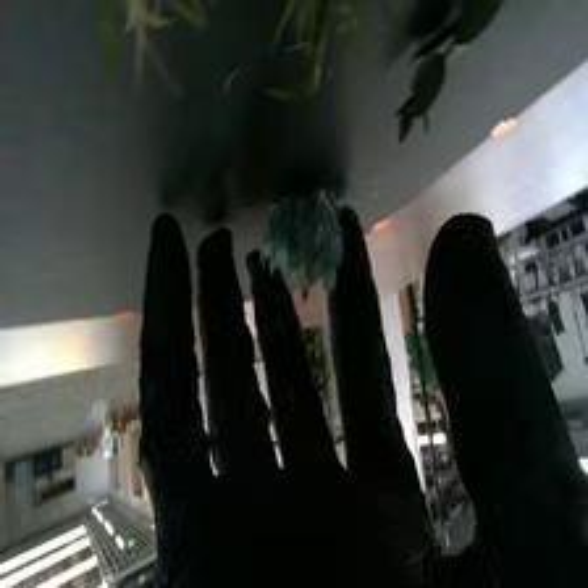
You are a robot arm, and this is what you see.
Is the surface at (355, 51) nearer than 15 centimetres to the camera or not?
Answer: yes
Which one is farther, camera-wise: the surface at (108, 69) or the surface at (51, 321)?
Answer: surface at (51, 321)
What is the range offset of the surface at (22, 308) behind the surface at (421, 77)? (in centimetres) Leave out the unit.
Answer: 6
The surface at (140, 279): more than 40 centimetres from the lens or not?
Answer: no
